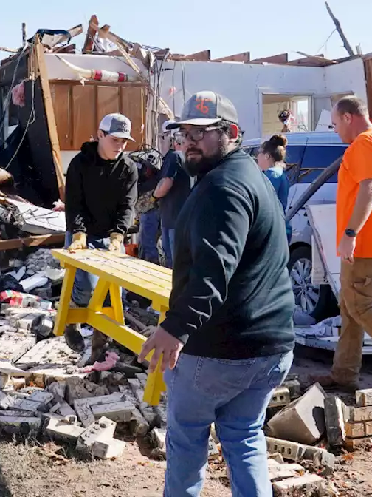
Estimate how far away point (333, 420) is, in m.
4.117
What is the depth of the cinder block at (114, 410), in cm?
443.0
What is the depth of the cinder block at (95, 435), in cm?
416.4
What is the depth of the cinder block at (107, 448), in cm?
405.1
